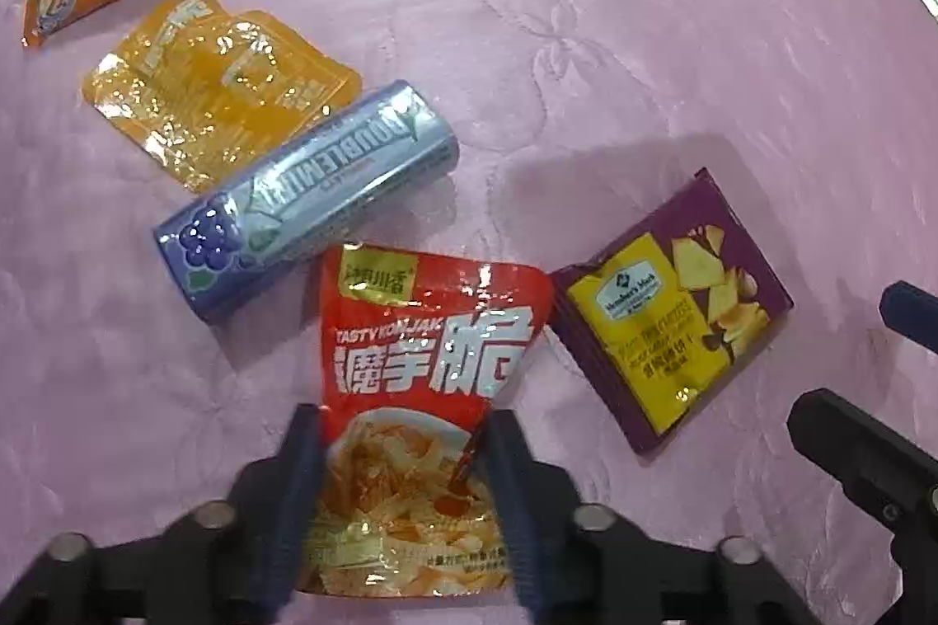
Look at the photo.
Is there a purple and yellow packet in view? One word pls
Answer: Yes
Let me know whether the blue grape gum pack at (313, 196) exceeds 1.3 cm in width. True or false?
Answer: true
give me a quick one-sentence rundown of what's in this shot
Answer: A dark gripper is reaching over a red konjac snack packet on pink quilted fabric, with a blue Doublemint pack, a purple and yellow packet and some orange wrappers around it.
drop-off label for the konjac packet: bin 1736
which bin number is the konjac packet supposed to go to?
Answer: It should go to bin 1736.
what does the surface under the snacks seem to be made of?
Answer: It looks like quilted pink fabric, probably a bedspread.
